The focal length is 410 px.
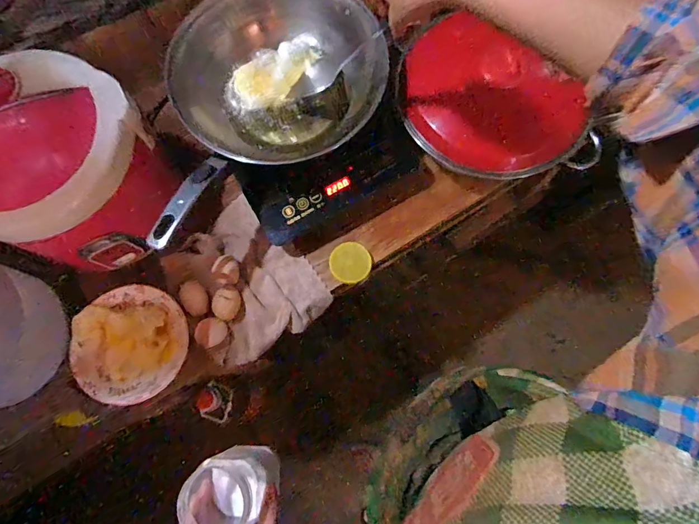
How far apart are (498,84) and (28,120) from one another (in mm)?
674

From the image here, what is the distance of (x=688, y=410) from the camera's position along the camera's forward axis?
19.6 cm

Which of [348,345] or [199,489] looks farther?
[348,345]

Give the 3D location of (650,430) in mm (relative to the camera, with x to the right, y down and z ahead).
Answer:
(155, 87, 213)

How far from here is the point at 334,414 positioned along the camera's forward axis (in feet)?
2.170

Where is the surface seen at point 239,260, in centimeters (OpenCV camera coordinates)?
(-18.5, -0.3, 68.8)

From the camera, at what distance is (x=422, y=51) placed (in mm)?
619

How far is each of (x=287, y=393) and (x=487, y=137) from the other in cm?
51.1

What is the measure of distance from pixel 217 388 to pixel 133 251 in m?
0.250

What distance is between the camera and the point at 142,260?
25.79 inches

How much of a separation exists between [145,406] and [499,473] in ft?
1.776

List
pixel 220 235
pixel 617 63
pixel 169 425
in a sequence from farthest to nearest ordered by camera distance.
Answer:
pixel 220 235 → pixel 169 425 → pixel 617 63

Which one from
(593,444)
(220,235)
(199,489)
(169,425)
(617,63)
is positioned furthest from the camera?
(220,235)

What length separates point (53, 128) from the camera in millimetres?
597

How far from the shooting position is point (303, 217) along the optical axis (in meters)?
0.668

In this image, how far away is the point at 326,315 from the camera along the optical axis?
68.8 cm

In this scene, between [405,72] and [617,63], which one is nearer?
[617,63]

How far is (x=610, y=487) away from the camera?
0.202 m

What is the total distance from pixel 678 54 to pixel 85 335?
764mm

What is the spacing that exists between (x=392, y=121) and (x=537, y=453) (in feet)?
1.772

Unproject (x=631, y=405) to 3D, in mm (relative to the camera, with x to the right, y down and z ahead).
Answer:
(156, 79, 227)

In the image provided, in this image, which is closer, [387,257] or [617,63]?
[617,63]

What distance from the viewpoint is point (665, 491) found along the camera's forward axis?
0.182m
